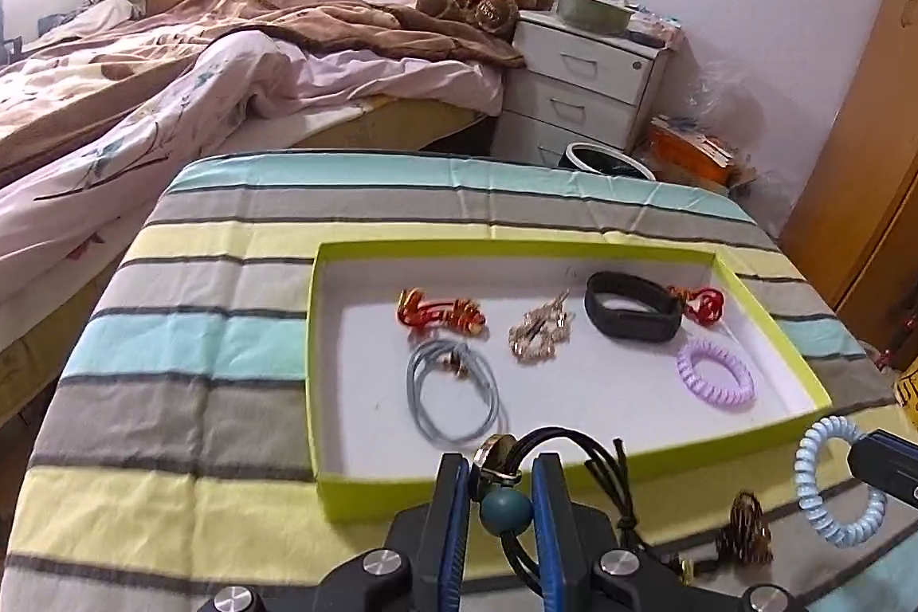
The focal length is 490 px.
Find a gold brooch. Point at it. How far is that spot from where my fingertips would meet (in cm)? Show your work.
Where the fingertips would meet: pixel (503, 468), depth ≈ 13.1 cm
Gold brooch: pixel (539, 331), depth ≈ 27.9 cm
Ahead = object depth - fingertip depth = 27.9 - 13.1 = 14.8 cm
Right of the fingertips ≈ 2.1 cm
Down from the fingertips ≈ -4.0 cm
Straight-line distance = √(ahead² + right² + down²) = √(14.8² + 2.1² + (-4.0)²) = 15.5 cm
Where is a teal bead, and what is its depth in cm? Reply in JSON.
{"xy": [506, 511], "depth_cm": 11.4}
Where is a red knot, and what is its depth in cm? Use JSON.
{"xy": [701, 304], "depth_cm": 32.6}
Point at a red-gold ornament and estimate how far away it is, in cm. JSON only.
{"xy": [440, 314], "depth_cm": 26.7}
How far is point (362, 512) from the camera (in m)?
0.176
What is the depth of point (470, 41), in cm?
119.6
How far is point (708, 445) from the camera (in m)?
0.213
